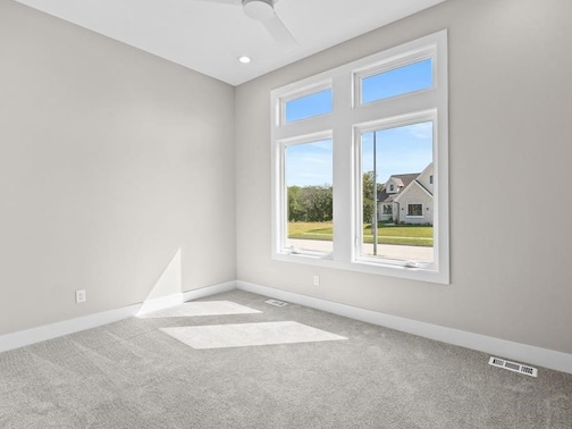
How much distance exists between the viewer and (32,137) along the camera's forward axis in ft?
9.78

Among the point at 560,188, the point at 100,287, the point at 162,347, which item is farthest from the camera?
the point at 100,287

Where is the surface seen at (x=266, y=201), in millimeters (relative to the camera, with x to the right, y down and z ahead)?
(-256, -171, 4418)

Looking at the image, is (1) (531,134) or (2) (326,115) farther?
(2) (326,115)

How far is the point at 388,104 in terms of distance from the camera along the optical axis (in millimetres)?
3256

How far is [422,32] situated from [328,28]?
89 centimetres

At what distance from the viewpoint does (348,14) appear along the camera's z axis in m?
3.05

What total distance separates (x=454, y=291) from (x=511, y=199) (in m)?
0.89

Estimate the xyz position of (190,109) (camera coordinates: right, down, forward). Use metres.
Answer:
(-1.20, -1.32, 4.23)

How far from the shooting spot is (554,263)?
2.38 metres

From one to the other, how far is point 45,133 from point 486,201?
3.87 meters

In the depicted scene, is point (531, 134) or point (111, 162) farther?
point (111, 162)

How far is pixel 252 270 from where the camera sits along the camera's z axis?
4599 millimetres

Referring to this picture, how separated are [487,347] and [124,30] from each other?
4.40 metres

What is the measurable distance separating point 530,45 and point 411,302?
2280mm

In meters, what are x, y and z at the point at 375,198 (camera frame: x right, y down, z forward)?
(0.95, -0.17, 3.53)

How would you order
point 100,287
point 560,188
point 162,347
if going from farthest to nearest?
point 100,287 → point 162,347 → point 560,188

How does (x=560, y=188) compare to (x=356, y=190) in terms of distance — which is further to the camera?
(x=356, y=190)

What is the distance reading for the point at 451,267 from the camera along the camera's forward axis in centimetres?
287

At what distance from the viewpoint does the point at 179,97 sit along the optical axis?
4118 mm

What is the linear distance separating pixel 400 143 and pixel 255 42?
1.86 m

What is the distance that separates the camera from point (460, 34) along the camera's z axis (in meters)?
2.79

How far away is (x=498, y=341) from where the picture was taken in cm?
261
